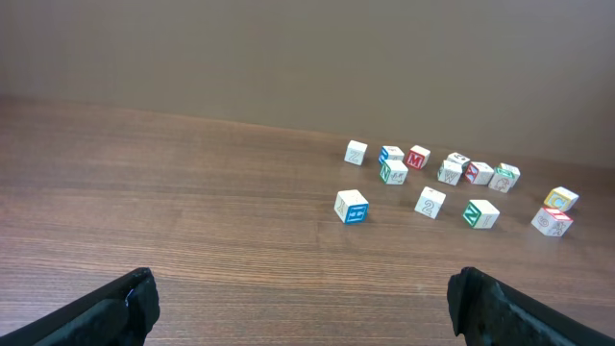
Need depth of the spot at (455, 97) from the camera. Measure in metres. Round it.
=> About 0.62 metres
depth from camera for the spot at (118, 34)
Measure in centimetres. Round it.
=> About 52 centimetres
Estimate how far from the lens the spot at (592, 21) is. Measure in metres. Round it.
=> About 0.56 metres
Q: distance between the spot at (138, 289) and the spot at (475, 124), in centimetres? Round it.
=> About 71 centimetres
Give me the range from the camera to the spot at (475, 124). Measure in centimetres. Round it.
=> About 65 centimetres
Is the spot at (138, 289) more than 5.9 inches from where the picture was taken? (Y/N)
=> N
